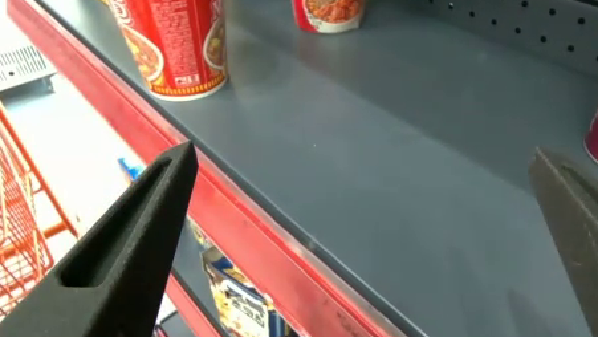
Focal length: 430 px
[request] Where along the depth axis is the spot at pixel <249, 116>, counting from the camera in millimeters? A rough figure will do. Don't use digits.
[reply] three hundred sixty millimetres
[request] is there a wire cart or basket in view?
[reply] Yes, there's an orange-red wire one at the left edge.
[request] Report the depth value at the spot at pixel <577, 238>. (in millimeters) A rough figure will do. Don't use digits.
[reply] ninety-six millimetres
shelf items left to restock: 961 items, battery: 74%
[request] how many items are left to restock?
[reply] 961 items
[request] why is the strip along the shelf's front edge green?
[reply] It isn't green, the strip along the shelf's front edge is red.
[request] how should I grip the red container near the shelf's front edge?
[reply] Gently around its sides, without squeezing hard.
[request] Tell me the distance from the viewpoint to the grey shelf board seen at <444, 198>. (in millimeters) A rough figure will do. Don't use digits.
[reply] two hundred eighty-one millimetres
